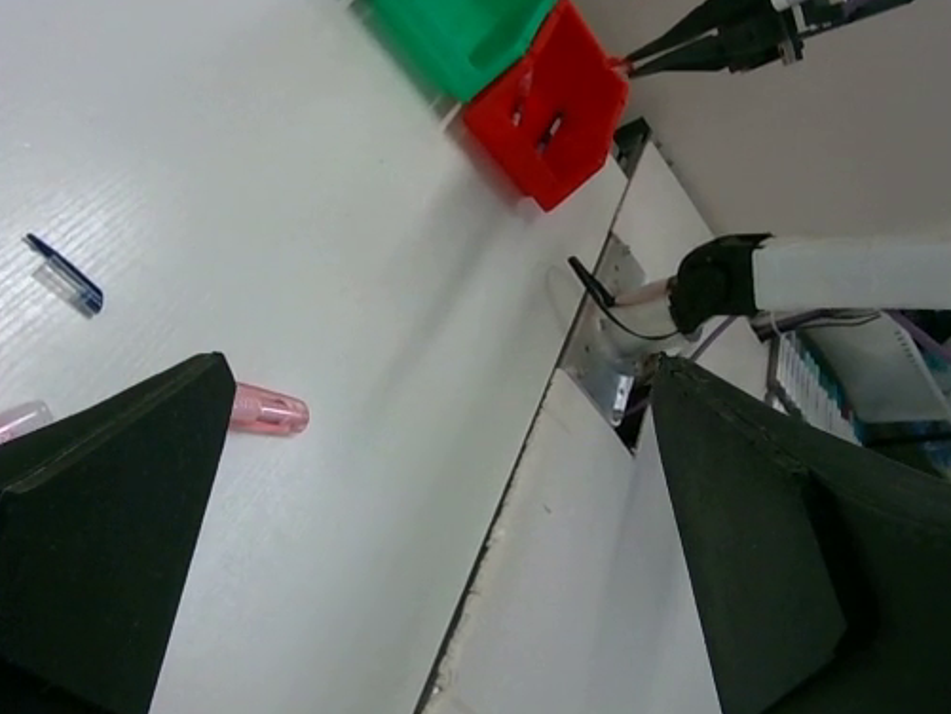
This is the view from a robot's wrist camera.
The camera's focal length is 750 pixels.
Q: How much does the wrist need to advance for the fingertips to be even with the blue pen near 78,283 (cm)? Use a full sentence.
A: Moving straight along its axis, the tool tip reaches the level of the blue pen near 78,283 after 16 centimeters.
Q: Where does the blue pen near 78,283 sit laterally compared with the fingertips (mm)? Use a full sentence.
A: The side-to-side move that centers the gripper on the blue pen near 78,283 is 194 millimeters to the left.
